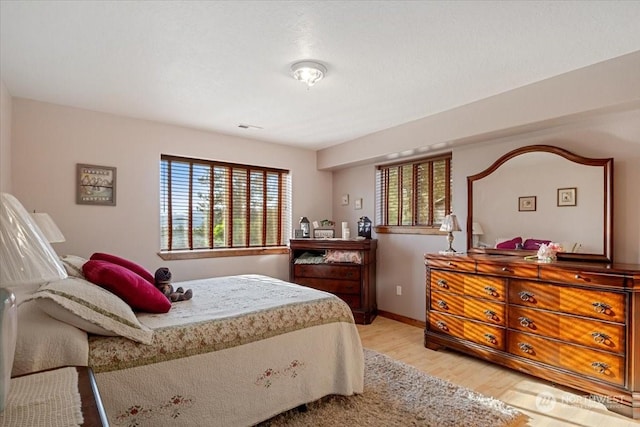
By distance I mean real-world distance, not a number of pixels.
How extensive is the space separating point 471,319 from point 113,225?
11.8 feet

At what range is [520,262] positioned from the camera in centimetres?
266

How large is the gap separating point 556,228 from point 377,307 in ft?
7.87

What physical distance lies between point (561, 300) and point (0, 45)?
4125mm

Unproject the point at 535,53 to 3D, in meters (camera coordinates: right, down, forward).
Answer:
(1.41, -1.05, 2.18)

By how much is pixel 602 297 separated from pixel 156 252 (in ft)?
13.1

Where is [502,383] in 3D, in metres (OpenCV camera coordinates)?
(1.41, 1.31, 2.57)

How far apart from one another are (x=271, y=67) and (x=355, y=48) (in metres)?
0.63

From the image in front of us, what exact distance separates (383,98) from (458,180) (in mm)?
1309

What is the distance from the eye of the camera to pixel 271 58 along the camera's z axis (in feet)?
7.39

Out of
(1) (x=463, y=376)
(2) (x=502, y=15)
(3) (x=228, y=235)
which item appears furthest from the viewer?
(3) (x=228, y=235)

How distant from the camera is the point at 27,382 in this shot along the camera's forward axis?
1.11 m

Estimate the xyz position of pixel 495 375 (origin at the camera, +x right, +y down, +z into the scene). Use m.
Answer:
(1.43, 1.32, 2.71)

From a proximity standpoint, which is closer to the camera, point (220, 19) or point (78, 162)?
point (220, 19)

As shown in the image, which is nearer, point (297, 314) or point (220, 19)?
point (220, 19)

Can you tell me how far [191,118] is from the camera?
355cm

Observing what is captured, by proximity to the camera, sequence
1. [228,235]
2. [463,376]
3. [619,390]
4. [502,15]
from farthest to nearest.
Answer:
1. [228,235]
2. [463,376]
3. [619,390]
4. [502,15]

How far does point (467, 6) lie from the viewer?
1.71 metres

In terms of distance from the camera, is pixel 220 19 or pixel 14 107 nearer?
pixel 220 19

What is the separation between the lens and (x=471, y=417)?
6.86ft

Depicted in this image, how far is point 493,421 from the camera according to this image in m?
2.05

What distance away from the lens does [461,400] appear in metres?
2.29

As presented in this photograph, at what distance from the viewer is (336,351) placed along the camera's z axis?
228 centimetres
